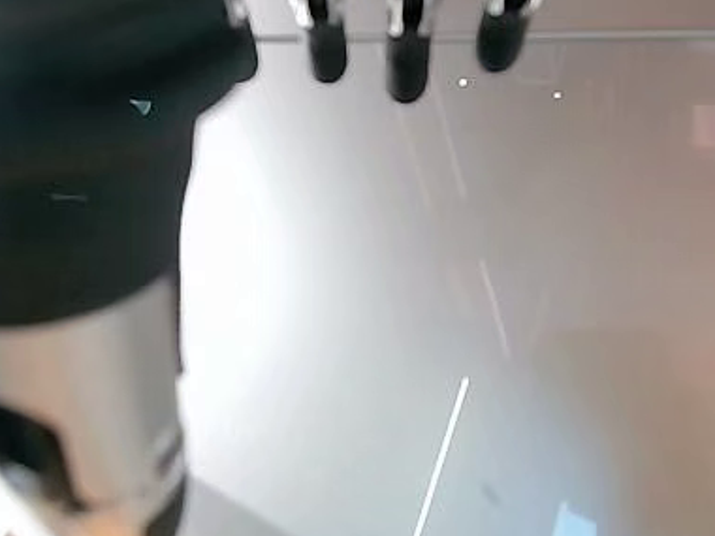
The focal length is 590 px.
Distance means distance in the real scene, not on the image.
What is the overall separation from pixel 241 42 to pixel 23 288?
0.110ft

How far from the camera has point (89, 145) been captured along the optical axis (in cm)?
5.3

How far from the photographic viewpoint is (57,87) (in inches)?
1.94

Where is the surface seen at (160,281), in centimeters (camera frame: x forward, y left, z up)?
(6.7, 2.2, -0.1)

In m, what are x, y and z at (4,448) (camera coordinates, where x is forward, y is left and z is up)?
(0.070, 0.041, -0.021)

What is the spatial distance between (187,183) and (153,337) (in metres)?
0.019

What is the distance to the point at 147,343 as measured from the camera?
69mm

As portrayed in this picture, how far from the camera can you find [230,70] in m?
0.060

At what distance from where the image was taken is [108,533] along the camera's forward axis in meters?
0.081

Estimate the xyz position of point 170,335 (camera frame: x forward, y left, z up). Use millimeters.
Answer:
(73, 23, -8)

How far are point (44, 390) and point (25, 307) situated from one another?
1.1 centimetres

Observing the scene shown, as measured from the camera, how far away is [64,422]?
6.8 cm

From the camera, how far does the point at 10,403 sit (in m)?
0.066

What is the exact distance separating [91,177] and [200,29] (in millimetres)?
18

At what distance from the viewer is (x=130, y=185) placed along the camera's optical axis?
5.8cm

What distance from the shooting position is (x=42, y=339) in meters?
0.062
